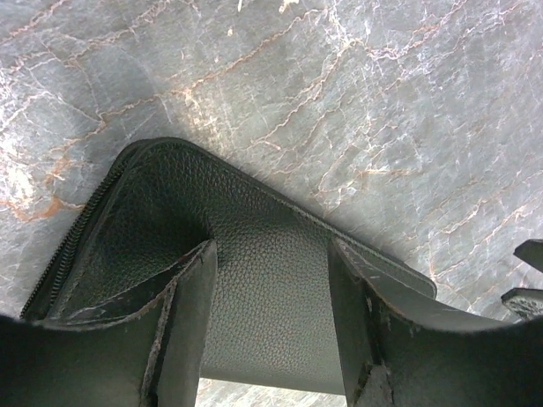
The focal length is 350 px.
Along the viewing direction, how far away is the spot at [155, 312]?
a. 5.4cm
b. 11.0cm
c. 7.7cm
c.
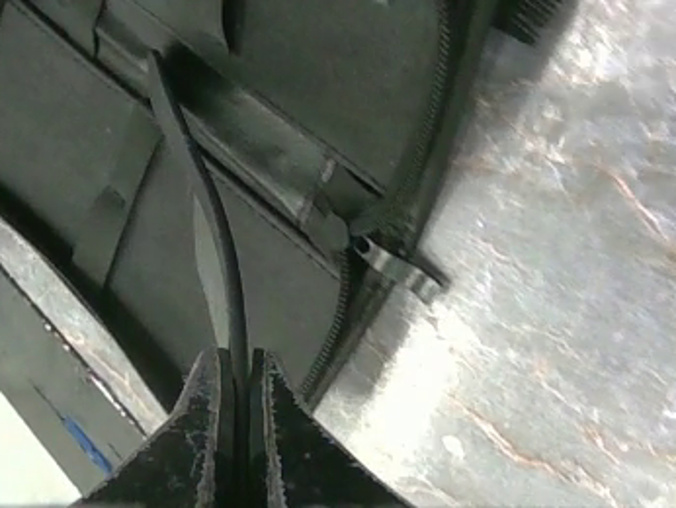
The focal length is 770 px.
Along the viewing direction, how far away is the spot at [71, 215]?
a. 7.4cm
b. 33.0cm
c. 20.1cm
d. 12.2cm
b.
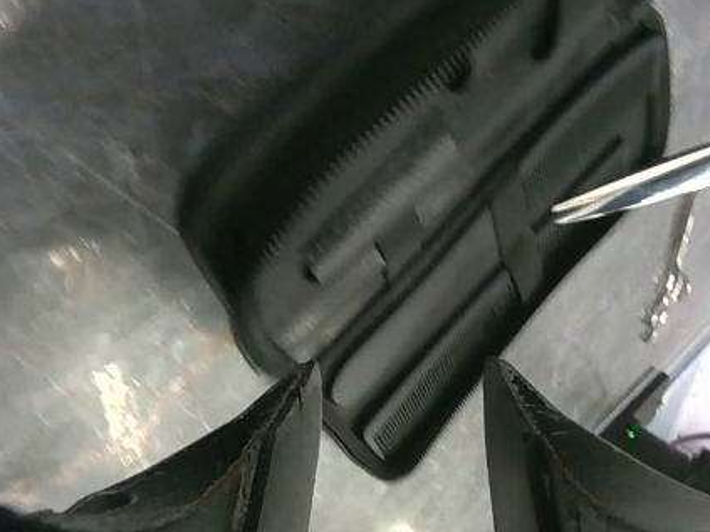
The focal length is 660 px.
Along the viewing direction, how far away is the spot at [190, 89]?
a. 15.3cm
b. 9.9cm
a.
